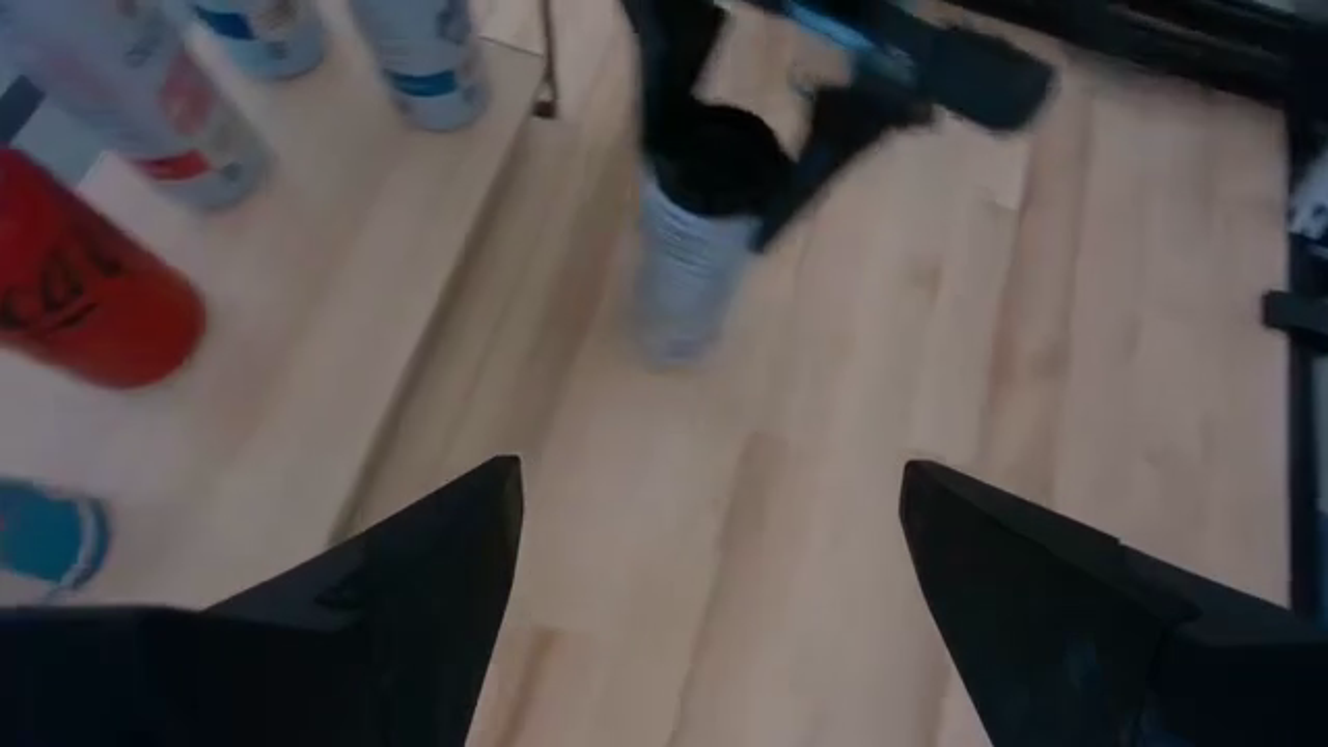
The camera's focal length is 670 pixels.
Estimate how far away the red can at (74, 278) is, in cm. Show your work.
Actual size ~ 5.8 cm
Endpoints: (20, 350), (115, 227)
Size in pixels = sqrt((115 - 20)**2 + (350 - 227)**2) = 155 px
Depth = focal length * actual size / size in pixels = 670 * 5.8 / 155 = 25.1 cm
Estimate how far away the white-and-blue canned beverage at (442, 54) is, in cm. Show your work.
Actual size ~ 4.9 cm
Endpoints: (382, 70), (477, 46)
Size in pixels = sqrt((477 - 382)**2 + (70 - 46)**2) = 98 px
Depth = focal length * actual size / size in pixels = 670 * 4.9 / 98 = 33.5 cm
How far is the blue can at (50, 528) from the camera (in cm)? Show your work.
Actual size ~ 3.4 cm
Endpoints: (38, 577), (60, 493)
Size in pixels = sqrt((60 - 38)**2 + (577 - 493)**2) = 87 px
Depth = focal length * actual size / size in pixels = 670 * 3.4 / 87 = 26.2 cm
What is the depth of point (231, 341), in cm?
33.3
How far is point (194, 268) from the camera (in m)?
0.342
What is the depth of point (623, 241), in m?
0.423
